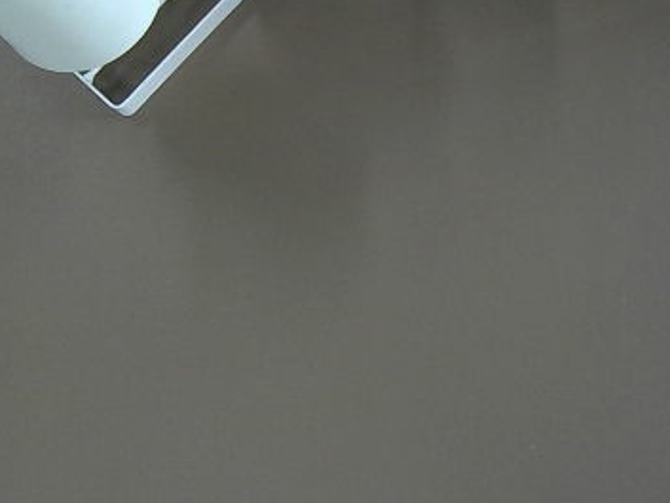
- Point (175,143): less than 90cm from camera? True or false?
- true
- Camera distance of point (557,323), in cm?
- around 41.9cm
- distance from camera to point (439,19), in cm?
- around 44.8cm
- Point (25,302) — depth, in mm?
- around 463mm
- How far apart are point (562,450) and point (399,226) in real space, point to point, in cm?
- around 13.3cm
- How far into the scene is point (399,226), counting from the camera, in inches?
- around 17.2in
